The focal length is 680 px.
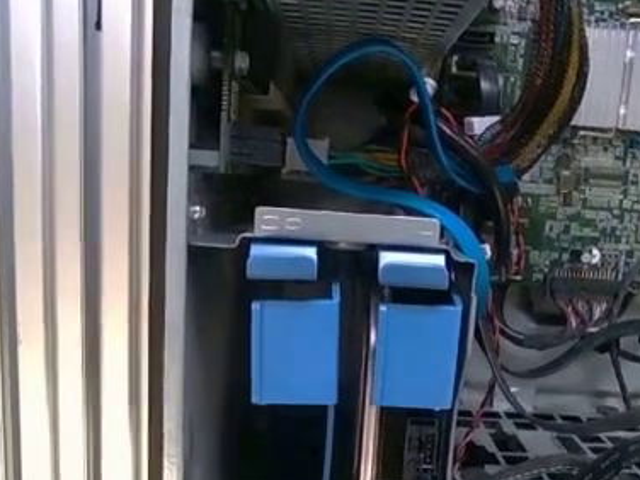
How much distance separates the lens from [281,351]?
6.47 inches

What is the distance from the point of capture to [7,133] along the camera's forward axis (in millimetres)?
321

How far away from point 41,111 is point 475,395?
9.26 inches

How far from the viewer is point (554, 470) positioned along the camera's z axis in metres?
0.235

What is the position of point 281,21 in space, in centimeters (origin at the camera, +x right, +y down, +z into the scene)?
(-1.0, -5.9, 18.9)

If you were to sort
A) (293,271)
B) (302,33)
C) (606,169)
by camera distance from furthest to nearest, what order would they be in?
1. (606,169)
2. (302,33)
3. (293,271)

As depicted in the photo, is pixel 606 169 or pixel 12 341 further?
pixel 12 341

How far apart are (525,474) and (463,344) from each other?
0.321 feet

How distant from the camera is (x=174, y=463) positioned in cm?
15.8

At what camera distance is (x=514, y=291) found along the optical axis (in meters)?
0.303

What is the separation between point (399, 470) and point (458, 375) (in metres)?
0.030

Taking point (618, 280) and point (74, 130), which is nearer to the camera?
point (618, 280)

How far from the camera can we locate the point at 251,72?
184 millimetres

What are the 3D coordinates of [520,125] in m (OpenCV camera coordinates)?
(0.070, -0.040, 0.234)

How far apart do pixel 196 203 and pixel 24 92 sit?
0.196m

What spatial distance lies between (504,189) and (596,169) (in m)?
0.094

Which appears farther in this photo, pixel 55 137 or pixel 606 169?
pixel 55 137

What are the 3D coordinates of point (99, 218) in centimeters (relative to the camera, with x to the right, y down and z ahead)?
(-10.2, -0.9, 32.4)

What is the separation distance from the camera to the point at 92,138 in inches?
12.64

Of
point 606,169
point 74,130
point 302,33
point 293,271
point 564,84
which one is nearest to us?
point 293,271

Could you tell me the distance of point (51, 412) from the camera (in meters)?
0.333

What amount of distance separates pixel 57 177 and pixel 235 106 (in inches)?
6.87

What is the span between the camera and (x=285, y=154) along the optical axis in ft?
0.616
